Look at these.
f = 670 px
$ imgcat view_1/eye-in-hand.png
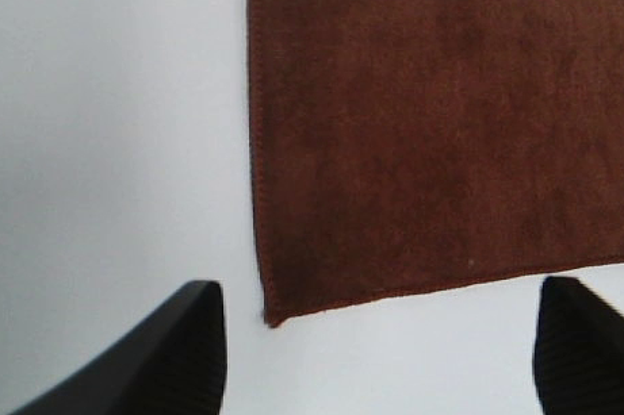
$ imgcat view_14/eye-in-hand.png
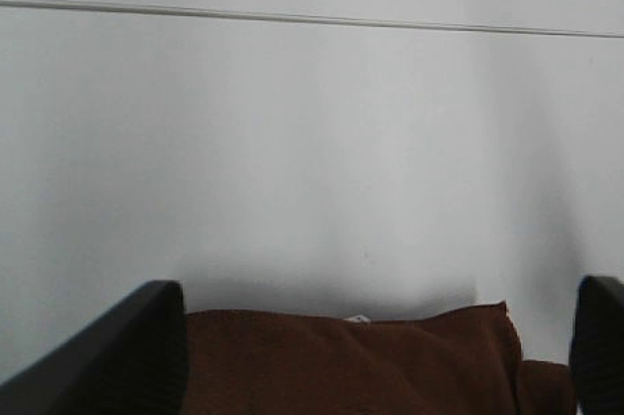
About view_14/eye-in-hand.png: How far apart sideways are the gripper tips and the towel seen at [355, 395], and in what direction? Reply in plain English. 0.8 cm left.
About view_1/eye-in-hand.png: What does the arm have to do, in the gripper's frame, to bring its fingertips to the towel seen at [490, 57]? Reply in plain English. Move 5.3 cm right, 0.5 cm up and 19.4 cm forward.
